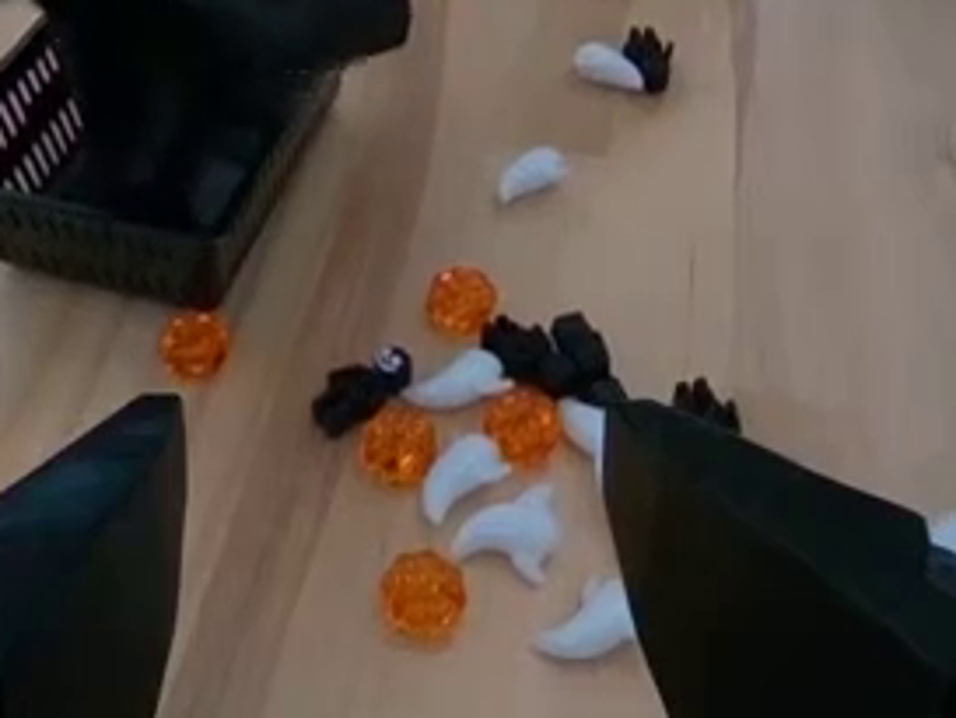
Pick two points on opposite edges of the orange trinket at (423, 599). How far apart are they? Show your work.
True size ≈ 2.4 cm
Opposite edges: (423, 551), (423, 642)
Apparent size = 642 − 551 = 91 px
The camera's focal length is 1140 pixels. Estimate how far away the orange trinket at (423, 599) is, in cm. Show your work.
Distance from the camera = focal length × true size / apparent size = 1140 × 2.4 / 91 = 30.1 cm
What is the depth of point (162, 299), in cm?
38.5
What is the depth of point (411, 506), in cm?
33.2
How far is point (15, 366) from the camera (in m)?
0.377
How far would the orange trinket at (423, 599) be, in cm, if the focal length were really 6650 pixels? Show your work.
Distance from the camera = focal length × true size / apparent size = 6650 × 2.4 / 91 = 175.4 cm
